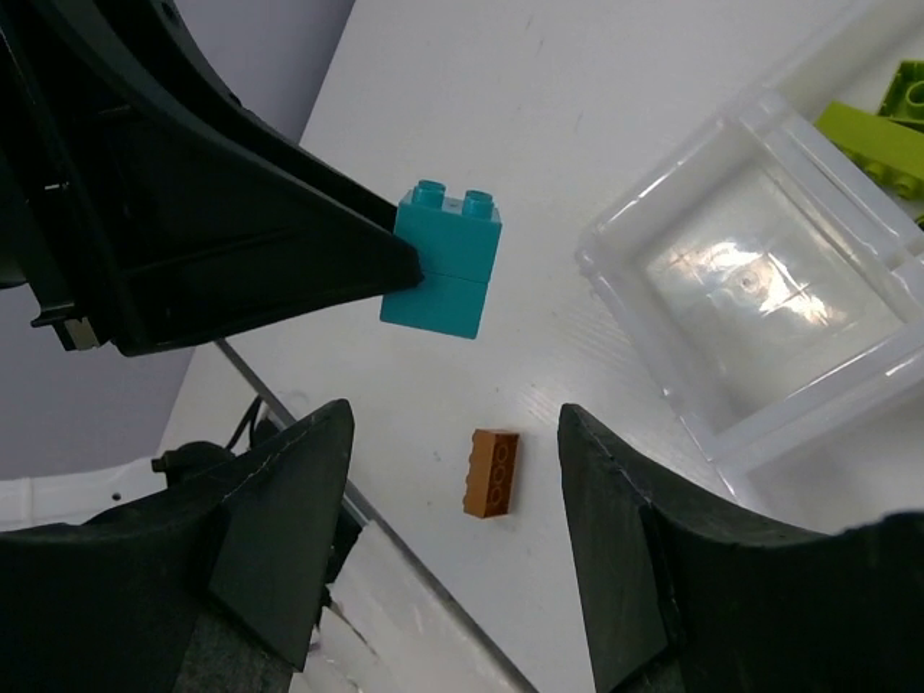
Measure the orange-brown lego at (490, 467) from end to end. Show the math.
Actual size ≈ 6.3 cm
Edges: (484, 516), (496, 431)
Size in pixels = √((496 − 484)² + (516 − 431)²) = 86 px
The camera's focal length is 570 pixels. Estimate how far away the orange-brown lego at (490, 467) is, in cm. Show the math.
Depth = focal length × actual size ÷ size in pixels = 570 × 6.3 ÷ 86 = 41.8 cm
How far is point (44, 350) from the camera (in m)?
0.64
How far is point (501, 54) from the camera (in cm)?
49.9
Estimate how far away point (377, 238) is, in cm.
16.4
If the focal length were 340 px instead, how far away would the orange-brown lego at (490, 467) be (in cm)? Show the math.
Depth = focal length × actual size ÷ size in pixels = 340 × 6.3 ÷ 86 = 24.9 cm
